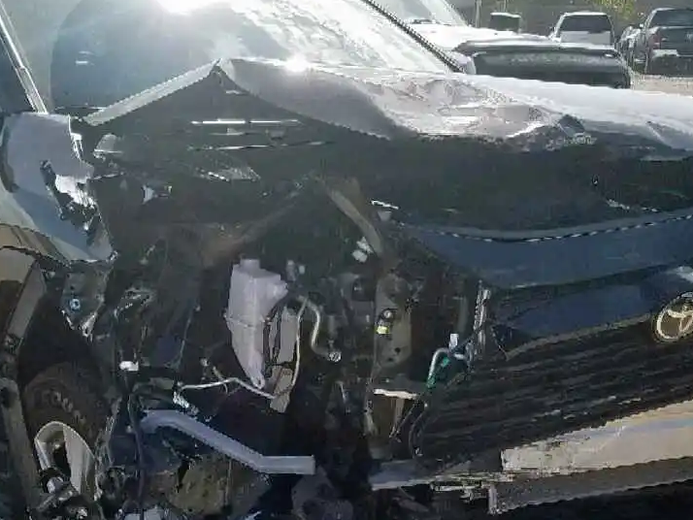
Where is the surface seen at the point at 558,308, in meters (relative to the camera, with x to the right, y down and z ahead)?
(0.43, 0.10, 2.71)

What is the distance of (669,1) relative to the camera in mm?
51168

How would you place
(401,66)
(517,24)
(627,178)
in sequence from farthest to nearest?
(517,24) > (401,66) > (627,178)

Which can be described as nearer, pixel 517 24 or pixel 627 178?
pixel 627 178

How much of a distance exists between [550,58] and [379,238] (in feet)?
27.2

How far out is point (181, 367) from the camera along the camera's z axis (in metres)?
2.89

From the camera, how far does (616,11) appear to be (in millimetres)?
49515

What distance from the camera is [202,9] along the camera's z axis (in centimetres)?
428

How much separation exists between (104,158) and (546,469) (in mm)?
1209

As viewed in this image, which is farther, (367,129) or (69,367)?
(69,367)

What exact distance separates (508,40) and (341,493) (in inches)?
321

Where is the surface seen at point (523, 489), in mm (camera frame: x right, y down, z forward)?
(386, 501, 2892)

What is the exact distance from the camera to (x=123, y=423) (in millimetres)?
2879

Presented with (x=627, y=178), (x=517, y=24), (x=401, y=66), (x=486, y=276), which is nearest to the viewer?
(x=486, y=276)

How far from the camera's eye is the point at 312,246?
2.85 meters

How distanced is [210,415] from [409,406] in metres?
0.46

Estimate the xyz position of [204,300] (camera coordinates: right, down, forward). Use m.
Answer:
(-0.31, 0.09, 2.92)

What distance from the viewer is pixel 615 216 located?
294cm

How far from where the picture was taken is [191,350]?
291 cm

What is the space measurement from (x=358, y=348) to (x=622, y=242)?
1.97 feet

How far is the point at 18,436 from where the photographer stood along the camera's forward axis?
3.52 m

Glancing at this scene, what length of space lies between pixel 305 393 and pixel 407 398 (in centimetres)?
24

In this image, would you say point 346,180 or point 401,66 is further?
point 401,66
